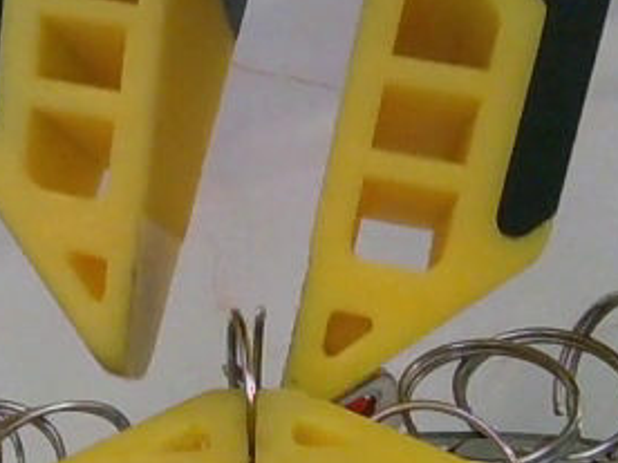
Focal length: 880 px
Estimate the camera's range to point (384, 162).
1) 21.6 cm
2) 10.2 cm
2)
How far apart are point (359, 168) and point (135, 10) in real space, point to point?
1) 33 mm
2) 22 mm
1)
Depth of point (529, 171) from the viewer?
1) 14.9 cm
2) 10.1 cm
2)
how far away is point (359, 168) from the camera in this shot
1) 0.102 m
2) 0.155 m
1)
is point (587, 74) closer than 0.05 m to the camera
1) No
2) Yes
1)
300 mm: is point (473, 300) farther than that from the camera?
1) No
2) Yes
1)
